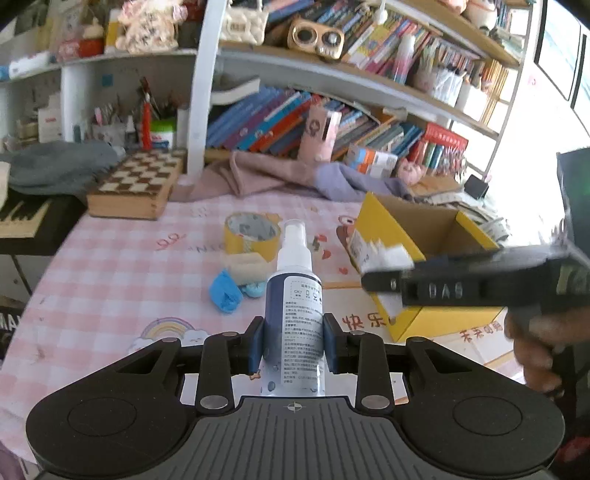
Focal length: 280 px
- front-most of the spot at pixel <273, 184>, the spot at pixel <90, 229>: The spot at pixel <90, 229>
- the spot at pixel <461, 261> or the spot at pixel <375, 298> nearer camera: The spot at pixel <461, 261>
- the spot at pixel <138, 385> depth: 6.0 centimetres
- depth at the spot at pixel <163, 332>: 28.8 centimetres
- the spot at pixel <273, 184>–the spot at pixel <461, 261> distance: 53.3 centimetres
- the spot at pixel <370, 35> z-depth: 55.2 centimetres
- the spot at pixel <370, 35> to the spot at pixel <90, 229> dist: 81.0 centimetres
